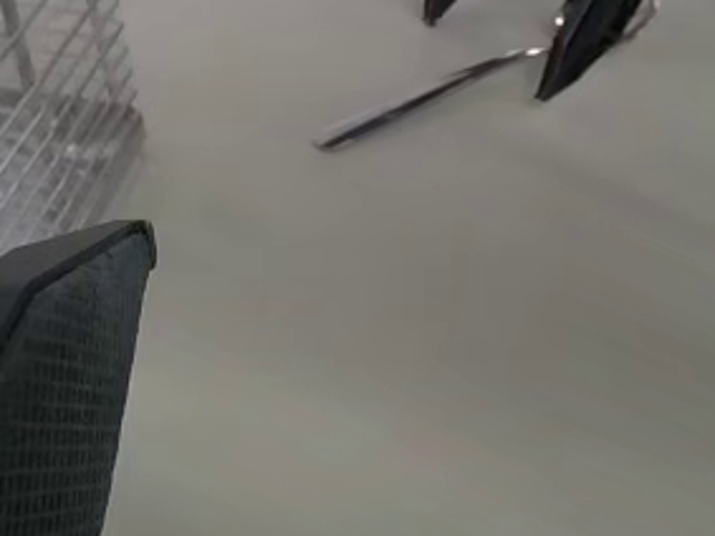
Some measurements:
Question: Compute the depth of pixel (208,160) in camera coordinates. Give it in centimeters. Tell me briefly.
Answer: From the viewpoint of this photo, pixel (208,160) is 38.4 cm away.

Question: From where this photo was taken, how far away is pixel (281,150)? Give it in centimeters. Tell me briefly.
Answer: The distance between the lens and pixel (281,150) is 38.7 cm.

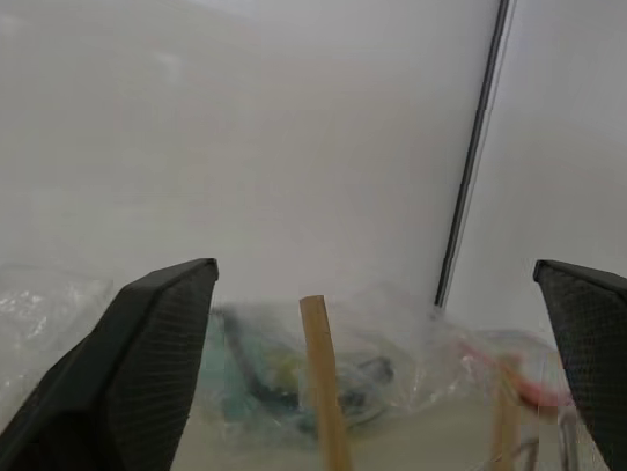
Question: Compute the depth of pixel (506,131) in camera coordinates. Give it in centimeters. Tell me briefly.
Answer: From the viewpoint of this photo, pixel (506,131) is 80.7 cm away.

Question: From where this photo was taken, how far away is pixel (591,282)? Give it in centimeters. Tell me briefly.
Answer: The distance between the lens and pixel (591,282) is 8.2 cm.

